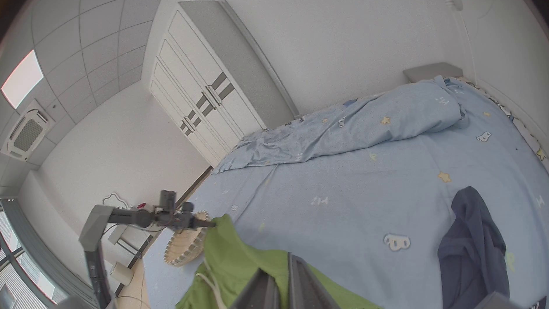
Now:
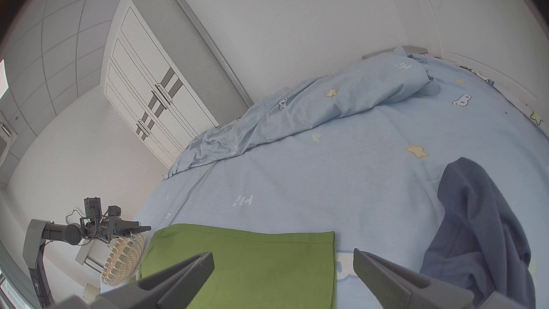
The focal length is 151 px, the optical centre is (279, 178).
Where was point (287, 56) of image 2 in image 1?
[332, 66]
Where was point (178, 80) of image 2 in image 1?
[230, 84]
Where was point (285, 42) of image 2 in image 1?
[330, 53]
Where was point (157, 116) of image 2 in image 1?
[205, 115]
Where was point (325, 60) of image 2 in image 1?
[368, 72]
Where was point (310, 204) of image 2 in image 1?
[375, 206]
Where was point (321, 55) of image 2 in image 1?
[364, 67]
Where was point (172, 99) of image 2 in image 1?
[222, 101]
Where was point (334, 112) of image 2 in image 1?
[387, 136]
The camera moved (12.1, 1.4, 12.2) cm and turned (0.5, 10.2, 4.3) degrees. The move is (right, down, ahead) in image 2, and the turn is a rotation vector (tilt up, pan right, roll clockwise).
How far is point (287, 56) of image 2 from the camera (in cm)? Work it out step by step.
In image 1: (332, 66)
Lens distortion: too large to triangulate
Estimated depth: about 106.8 cm
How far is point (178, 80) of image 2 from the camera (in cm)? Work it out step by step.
In image 1: (230, 84)
Lens distortion: too large to triangulate
Estimated depth: about 93.7 cm
